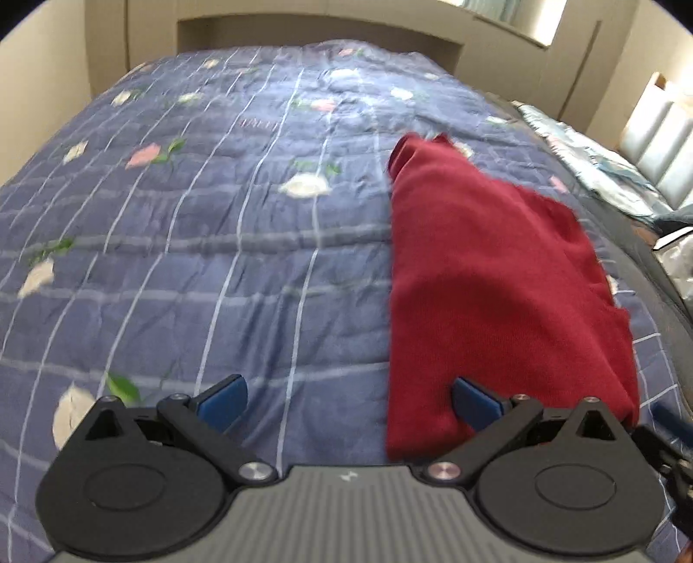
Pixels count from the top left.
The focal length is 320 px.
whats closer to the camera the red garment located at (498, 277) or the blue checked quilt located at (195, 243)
the red garment
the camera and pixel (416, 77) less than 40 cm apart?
no
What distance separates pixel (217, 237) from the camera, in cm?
25.8 cm
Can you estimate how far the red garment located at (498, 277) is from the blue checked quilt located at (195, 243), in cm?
23.6 cm
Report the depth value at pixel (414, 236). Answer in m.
0.211 m
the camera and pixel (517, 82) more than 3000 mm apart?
no
